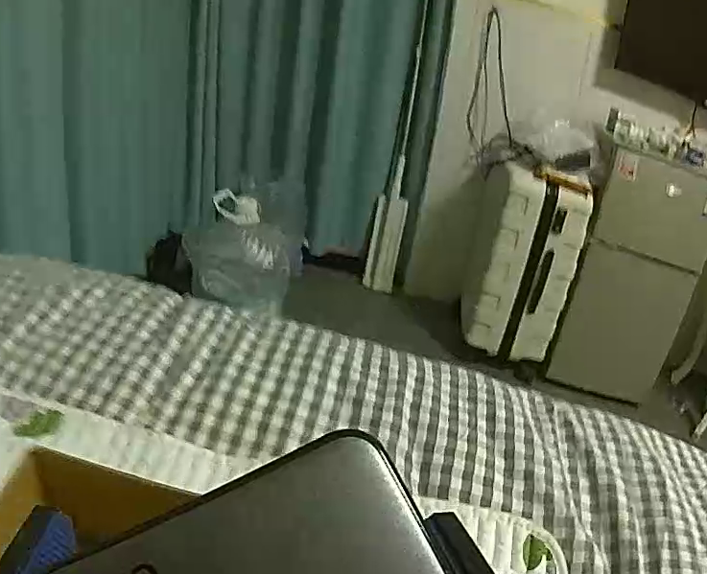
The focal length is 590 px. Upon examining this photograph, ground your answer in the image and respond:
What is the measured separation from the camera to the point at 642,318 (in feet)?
5.718

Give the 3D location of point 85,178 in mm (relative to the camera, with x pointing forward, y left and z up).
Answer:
(1587, 766, 335)

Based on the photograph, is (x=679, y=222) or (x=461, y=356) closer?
(x=679, y=222)

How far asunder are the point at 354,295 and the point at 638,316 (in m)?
1.047

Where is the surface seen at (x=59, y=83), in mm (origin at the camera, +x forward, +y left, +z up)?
(1349, 737, 557)

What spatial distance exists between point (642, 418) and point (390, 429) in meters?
1.681

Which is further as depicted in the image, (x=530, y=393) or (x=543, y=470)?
(x=530, y=393)

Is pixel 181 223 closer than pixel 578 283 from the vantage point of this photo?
No

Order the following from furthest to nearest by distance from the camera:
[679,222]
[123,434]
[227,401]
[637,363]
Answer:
[637,363]
[679,222]
[227,401]
[123,434]

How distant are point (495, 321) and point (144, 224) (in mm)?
1252

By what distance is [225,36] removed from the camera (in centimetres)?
206.4

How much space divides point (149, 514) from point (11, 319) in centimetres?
32.3

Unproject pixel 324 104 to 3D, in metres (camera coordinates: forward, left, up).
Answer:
(2.120, 0.089, 0.674)

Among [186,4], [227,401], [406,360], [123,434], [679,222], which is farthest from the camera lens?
[186,4]

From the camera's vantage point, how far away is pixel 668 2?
1.606 m

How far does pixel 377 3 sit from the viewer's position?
1.963 metres

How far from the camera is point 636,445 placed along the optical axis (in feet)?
1.745

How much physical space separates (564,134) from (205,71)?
1.297 metres

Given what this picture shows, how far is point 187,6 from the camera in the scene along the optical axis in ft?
6.512

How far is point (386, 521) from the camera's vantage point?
0.292 feet

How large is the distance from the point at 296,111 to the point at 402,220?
0.568 meters

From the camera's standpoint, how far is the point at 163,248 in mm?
2156

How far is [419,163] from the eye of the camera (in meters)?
2.142
